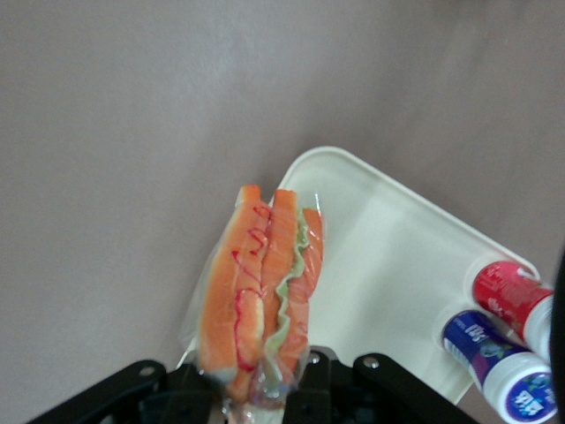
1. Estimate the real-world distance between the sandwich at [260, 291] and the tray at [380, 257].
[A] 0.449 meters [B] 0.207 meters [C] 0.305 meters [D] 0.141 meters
B
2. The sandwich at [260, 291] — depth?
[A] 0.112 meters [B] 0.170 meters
A
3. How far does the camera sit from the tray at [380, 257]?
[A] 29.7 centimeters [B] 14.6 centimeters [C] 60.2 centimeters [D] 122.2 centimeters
A
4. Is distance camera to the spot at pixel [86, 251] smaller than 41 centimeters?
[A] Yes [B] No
A
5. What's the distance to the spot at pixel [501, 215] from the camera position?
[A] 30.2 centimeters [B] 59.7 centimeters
A
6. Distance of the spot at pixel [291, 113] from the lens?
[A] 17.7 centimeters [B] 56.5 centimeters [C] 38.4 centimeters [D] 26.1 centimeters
D
